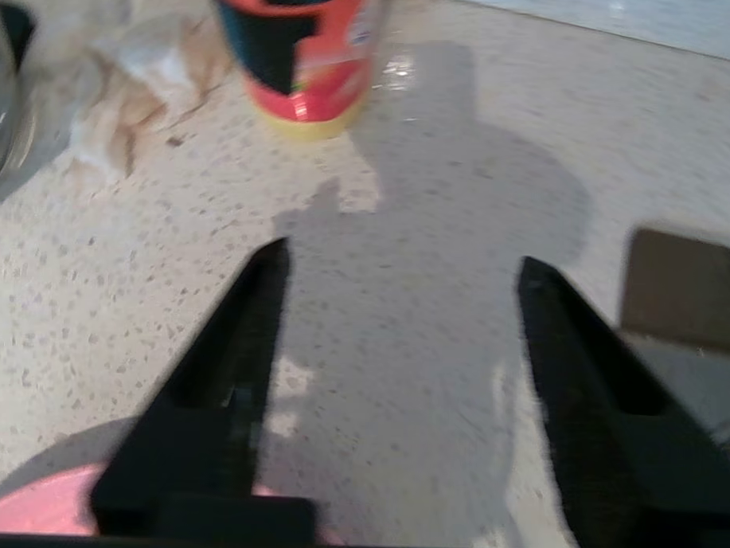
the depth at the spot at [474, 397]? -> That's 22.0 cm.
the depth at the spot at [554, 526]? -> That's 21.3 cm.
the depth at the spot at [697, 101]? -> That's 25.8 cm.
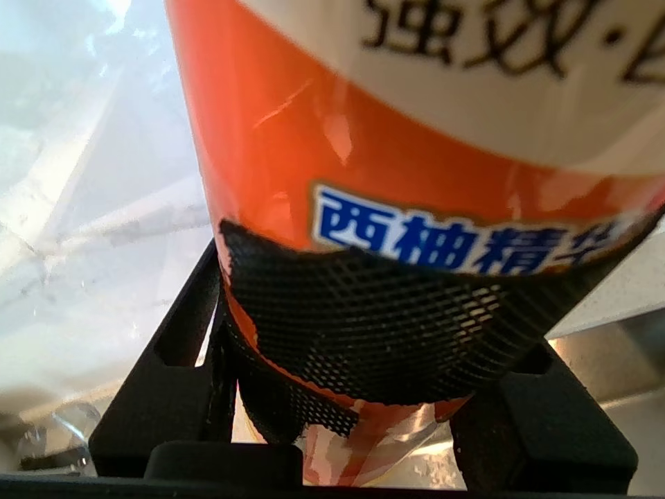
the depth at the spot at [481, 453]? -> That's 8.9 cm.
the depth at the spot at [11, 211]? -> That's 46.5 cm.
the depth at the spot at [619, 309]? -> That's 56.1 cm.
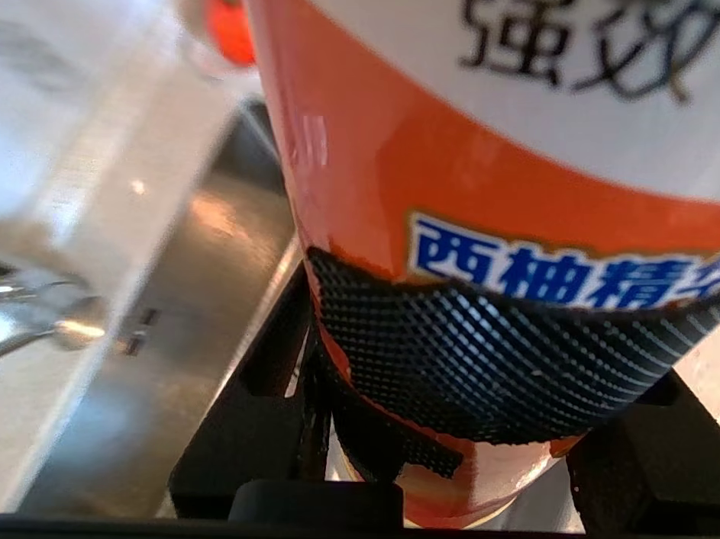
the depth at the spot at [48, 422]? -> That's 45.9 cm.
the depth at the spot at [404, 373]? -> That's 6.9 cm.
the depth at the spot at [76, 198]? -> That's 48.3 cm.
